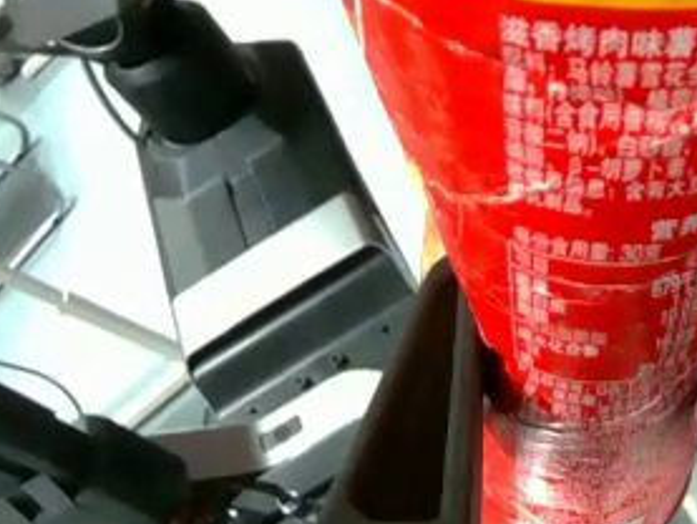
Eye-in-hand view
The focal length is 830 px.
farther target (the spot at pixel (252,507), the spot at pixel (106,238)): The spot at pixel (106,238).
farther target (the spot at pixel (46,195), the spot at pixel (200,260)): The spot at pixel (46,195).
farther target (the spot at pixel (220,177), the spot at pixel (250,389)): The spot at pixel (220,177).
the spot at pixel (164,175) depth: 25.3 inches.
